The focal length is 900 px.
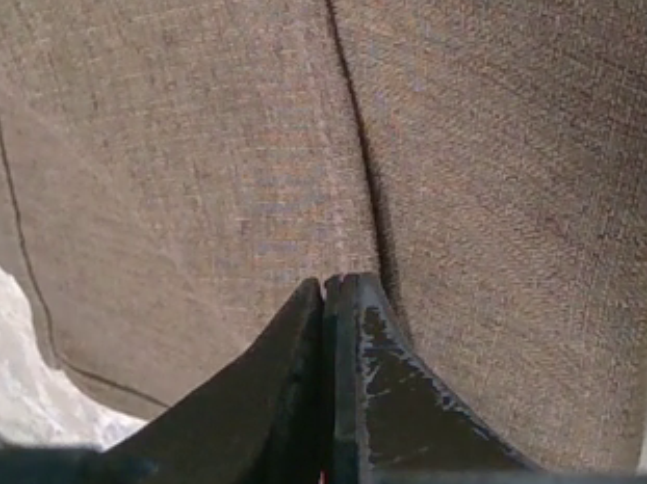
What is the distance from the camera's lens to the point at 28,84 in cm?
24.2

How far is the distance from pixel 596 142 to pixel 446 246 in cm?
4.9

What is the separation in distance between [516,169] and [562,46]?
0.029 metres

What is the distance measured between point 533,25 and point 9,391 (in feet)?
1.003

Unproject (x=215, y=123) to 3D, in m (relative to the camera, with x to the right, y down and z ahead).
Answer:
(-0.026, -0.029, 0.221)

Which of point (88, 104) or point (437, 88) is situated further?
point (88, 104)

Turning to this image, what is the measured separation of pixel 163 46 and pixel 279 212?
0.162 ft

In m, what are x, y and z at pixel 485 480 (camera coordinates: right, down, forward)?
(0.006, 0.009, 0.035)

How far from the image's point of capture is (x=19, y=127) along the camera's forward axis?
279 mm

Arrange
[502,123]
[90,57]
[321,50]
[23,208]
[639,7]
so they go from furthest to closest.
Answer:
1. [23,208]
2. [90,57]
3. [321,50]
4. [502,123]
5. [639,7]

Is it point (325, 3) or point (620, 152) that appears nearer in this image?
point (620, 152)

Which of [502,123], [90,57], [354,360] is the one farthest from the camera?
[90,57]

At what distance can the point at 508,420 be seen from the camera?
0.697 feet

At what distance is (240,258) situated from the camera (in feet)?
0.782

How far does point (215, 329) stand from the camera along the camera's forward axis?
27.7cm

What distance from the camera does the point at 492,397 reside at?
212 mm

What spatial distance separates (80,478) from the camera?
0.037 m

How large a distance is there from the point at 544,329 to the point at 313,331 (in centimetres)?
8.7

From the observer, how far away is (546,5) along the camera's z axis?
0.152m

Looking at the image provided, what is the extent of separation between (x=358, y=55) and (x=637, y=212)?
2.65 inches

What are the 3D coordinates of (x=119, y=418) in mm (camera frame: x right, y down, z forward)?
(-76, 65, 350)

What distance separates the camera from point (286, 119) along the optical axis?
0.686 ft

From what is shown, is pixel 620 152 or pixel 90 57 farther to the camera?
pixel 90 57
